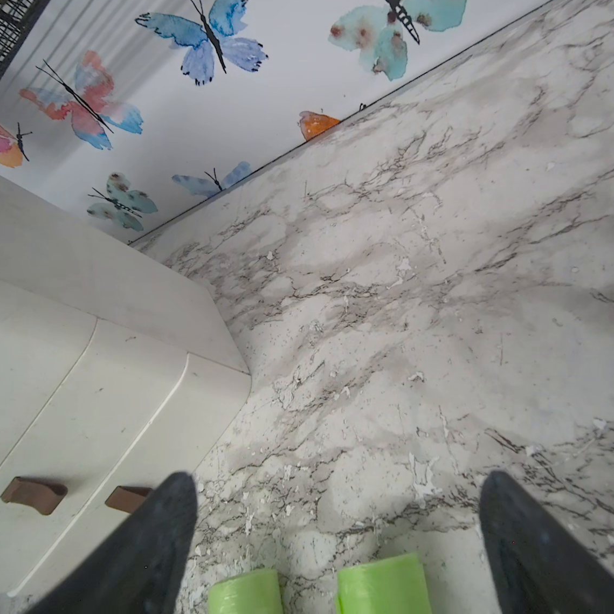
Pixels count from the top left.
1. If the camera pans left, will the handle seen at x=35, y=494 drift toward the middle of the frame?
yes
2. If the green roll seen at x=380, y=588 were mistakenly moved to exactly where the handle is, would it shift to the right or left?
left
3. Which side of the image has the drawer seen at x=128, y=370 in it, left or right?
left
